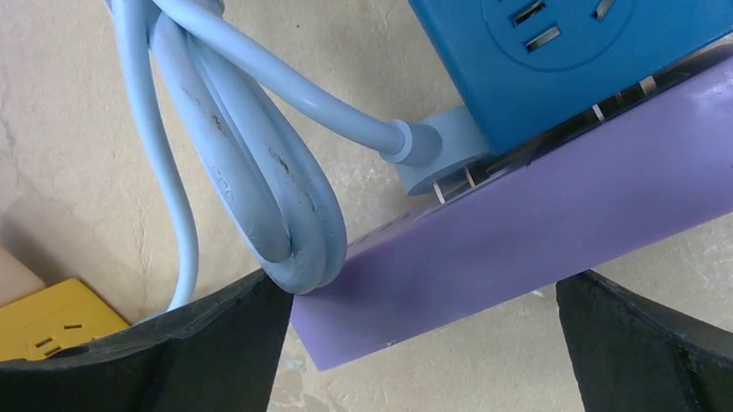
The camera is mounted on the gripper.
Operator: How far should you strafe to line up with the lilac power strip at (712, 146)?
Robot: Right 6.4 centimeters
